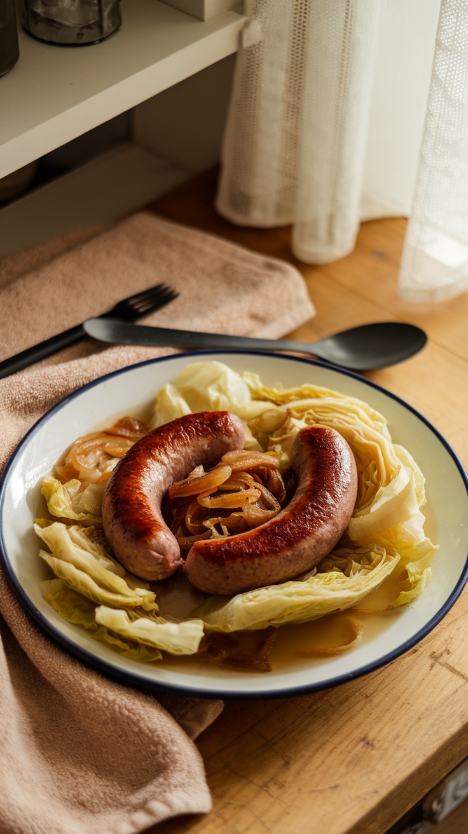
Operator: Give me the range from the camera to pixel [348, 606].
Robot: 62.9 centimetres, roughly.
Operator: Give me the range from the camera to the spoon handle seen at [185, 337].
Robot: 77.8 centimetres, roughly.
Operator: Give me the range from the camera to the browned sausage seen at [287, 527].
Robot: 62.0 centimetres, roughly.
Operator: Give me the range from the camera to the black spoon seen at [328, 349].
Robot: 80.7 centimetres, roughly.
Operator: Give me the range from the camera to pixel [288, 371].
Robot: 75.9 centimetres, roughly.
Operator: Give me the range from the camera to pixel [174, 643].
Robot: 60.2 centimetres, roughly.
